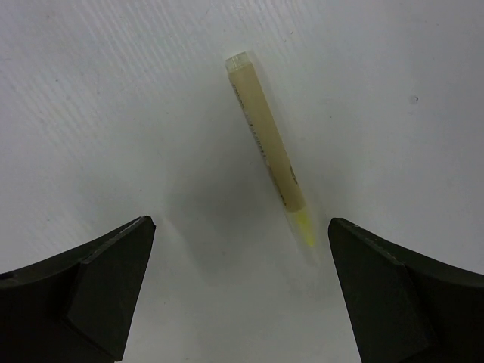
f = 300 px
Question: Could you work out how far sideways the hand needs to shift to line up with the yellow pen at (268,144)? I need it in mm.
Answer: 14 mm to the right

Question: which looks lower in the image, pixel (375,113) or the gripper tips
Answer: the gripper tips

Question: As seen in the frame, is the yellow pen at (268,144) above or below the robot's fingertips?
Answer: above

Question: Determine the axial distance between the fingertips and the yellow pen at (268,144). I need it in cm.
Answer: 2.8 cm

